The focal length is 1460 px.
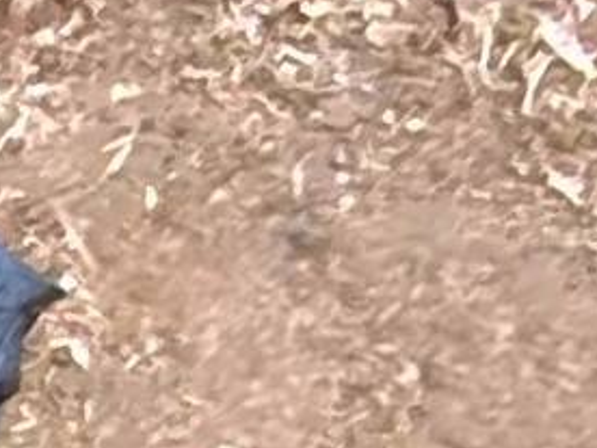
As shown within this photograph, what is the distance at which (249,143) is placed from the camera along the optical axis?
0.701 meters

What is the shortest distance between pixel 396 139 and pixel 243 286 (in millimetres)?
112

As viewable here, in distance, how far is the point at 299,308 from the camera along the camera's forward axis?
25.64 inches

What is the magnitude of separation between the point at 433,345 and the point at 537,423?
0.054 m

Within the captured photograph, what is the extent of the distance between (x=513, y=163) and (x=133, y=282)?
186mm

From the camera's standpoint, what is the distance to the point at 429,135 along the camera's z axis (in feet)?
2.333

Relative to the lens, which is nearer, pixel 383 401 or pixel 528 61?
pixel 383 401

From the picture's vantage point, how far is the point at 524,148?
27.82 inches

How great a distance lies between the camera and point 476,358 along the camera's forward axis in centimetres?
63.9

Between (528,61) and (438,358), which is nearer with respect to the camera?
(438,358)

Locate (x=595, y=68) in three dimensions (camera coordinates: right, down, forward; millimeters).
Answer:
(139, -74, 733)

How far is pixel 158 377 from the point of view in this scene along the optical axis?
62.4 centimetres

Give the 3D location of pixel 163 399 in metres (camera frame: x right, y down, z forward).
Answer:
(-0.057, 0.074, 0.616)

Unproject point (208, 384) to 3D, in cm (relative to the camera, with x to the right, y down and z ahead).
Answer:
(-3.8, 6.8, 62.3)

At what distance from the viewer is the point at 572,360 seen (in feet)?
2.102

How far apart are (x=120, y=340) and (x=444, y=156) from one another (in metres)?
0.181

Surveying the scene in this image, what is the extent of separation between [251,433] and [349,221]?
119 mm

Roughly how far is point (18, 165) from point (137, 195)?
0.058 meters

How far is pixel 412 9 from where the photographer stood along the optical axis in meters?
0.744

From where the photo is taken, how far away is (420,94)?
72.2 centimetres
